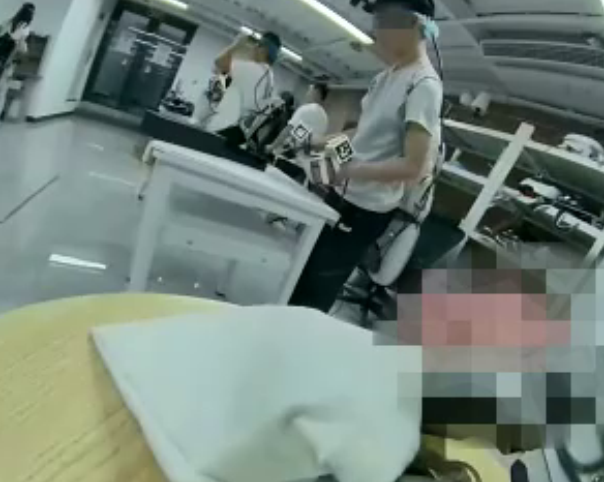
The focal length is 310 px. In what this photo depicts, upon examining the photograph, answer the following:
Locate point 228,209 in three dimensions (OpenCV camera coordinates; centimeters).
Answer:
(-30.8, -13.5, 136.2)

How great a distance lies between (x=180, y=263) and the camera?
212.1 cm

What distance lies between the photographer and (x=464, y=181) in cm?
294.3

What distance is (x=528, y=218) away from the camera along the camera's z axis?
247.5cm

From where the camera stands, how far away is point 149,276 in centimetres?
182.0

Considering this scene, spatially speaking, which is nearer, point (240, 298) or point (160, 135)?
point (160, 135)

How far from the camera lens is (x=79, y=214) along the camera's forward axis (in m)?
2.237

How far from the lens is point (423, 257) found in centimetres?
251.5

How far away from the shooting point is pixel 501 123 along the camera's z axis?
328.7cm

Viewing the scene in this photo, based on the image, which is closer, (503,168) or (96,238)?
(96,238)

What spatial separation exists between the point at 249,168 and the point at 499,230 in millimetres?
2232

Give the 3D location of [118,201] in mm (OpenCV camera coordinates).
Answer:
(-1625, -405, 2750)

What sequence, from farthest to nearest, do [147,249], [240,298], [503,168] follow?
1. [503,168]
2. [240,298]
3. [147,249]

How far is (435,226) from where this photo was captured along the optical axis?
8.637 ft

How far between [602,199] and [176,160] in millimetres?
2976

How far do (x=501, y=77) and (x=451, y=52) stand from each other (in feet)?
2.719

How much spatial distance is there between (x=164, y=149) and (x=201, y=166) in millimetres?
110

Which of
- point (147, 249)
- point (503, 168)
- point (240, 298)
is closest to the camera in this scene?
point (147, 249)

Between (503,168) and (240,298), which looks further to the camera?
(503,168)

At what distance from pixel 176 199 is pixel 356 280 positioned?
199.5 cm

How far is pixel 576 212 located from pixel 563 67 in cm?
146.6

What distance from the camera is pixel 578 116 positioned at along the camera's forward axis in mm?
2480

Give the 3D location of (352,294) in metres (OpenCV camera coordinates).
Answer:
(0.436, 0.459, 2.673)
